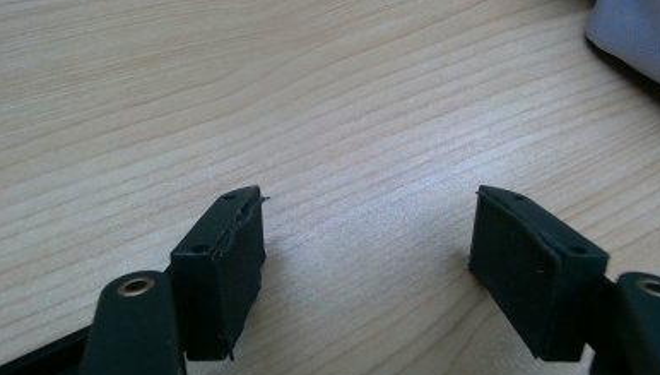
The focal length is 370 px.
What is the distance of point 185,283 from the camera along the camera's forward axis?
2.70 inches

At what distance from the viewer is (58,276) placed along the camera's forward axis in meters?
0.105

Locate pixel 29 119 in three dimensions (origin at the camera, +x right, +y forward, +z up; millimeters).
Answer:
(-110, 135, 25)

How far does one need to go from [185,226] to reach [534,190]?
0.368 ft

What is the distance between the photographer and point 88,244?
11.0 cm

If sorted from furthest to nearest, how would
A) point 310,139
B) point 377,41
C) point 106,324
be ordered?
point 377,41 > point 310,139 > point 106,324

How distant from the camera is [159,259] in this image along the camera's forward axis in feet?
0.354

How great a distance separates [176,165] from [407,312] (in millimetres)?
87

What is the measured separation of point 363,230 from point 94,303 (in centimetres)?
7.8

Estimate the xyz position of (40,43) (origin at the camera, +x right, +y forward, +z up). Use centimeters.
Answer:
(-12.2, 15.6, 6.1)

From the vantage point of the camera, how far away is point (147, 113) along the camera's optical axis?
0.447ft

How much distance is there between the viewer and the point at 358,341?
9.7 centimetres

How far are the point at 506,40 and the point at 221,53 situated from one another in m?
0.122

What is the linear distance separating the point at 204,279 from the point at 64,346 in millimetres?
26

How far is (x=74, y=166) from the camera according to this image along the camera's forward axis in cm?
12.4

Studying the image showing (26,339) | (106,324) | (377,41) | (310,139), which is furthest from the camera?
(377,41)

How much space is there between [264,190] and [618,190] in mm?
116

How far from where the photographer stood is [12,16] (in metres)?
0.165

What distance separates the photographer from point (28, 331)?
0.319ft

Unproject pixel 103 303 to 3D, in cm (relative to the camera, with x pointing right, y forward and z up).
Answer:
(-3.8, 6.2, -2.0)

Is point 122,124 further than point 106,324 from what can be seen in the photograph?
Yes

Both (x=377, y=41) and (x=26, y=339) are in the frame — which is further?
(x=377, y=41)

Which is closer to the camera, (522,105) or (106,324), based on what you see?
(106,324)
